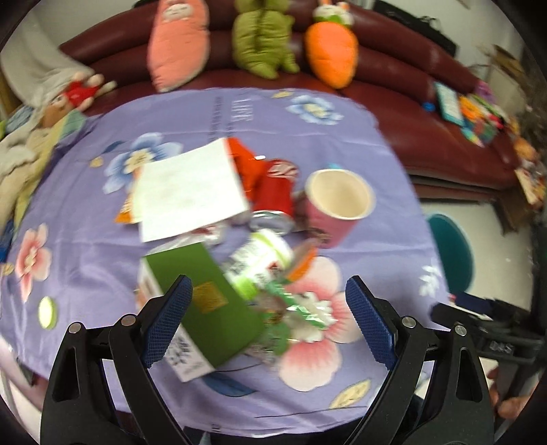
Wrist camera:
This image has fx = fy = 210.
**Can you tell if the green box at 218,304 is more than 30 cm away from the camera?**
No

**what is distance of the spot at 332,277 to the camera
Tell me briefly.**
Roughly 25 cm from the viewpoint.

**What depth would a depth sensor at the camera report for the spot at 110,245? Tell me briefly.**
The camera is 25 cm from the spot at 110,245.

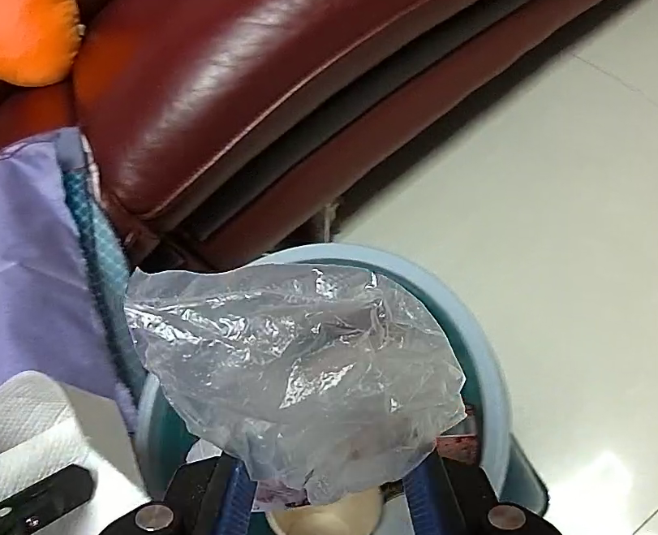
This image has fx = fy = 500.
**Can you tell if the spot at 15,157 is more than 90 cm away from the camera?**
No

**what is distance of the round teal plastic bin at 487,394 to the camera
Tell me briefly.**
Roughly 24 cm from the viewpoint.

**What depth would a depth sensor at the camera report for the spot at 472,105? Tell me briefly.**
The camera is 90 cm from the spot at 472,105.

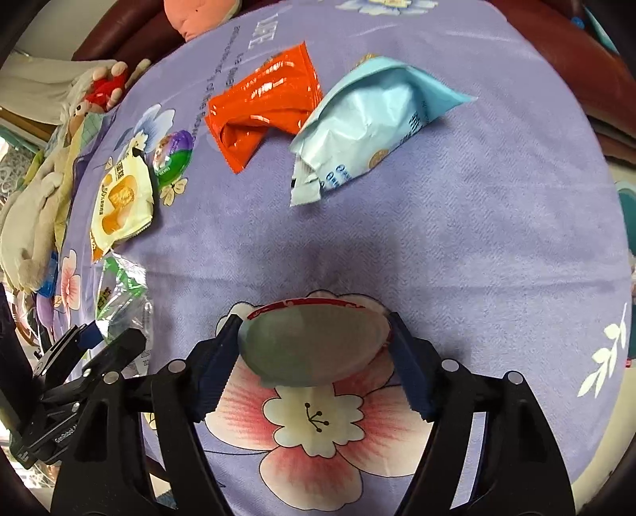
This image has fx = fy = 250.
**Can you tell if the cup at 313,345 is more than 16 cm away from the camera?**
No

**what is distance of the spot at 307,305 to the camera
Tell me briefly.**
Roughly 10 cm from the viewpoint.

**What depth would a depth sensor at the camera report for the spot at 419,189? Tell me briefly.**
The camera is 13 cm from the spot at 419,189.

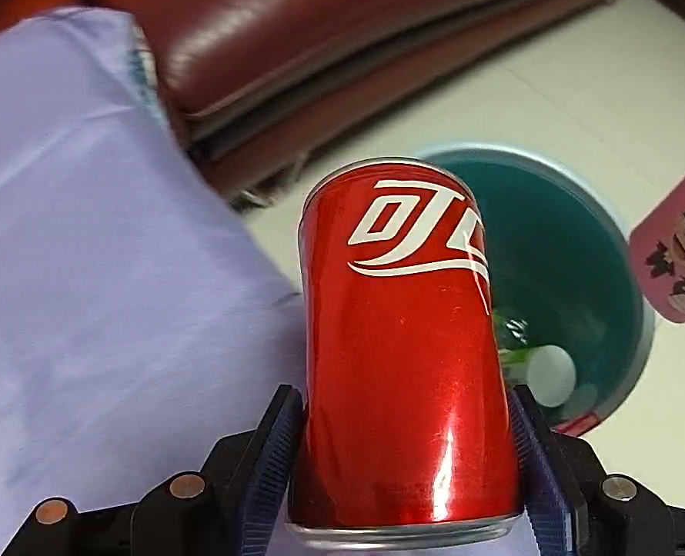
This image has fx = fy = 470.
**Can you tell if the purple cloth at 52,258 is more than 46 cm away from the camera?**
No

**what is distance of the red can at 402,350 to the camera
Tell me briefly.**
Roughly 9 cm from the viewpoint.

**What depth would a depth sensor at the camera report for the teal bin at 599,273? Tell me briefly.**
The camera is 35 cm from the teal bin at 599,273.

